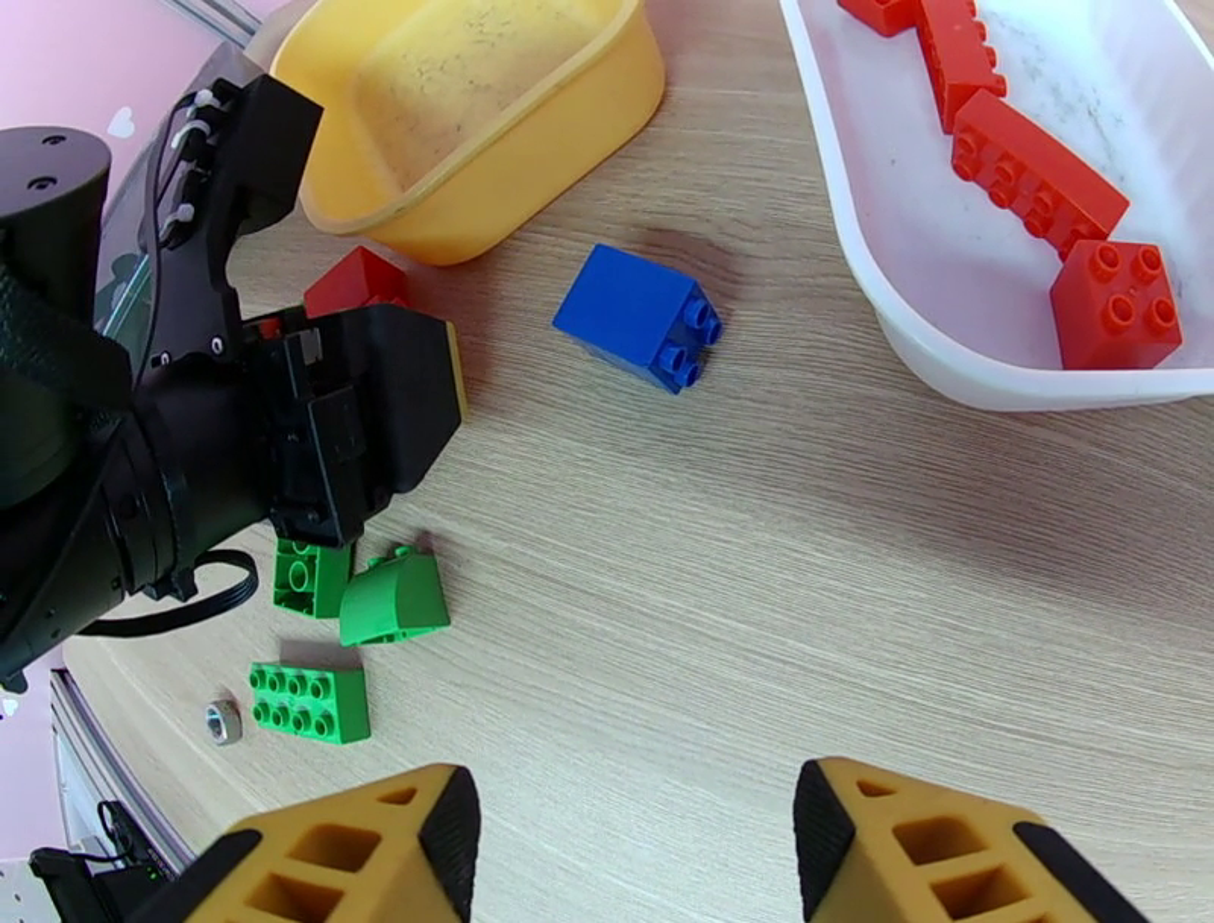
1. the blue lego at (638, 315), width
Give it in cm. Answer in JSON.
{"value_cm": 4.7}
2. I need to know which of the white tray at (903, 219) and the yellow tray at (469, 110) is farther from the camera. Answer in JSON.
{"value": "yellow tray"}
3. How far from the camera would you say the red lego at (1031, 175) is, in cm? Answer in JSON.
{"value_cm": 15.2}
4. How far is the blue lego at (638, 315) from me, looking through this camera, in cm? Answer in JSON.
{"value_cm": 19.1}
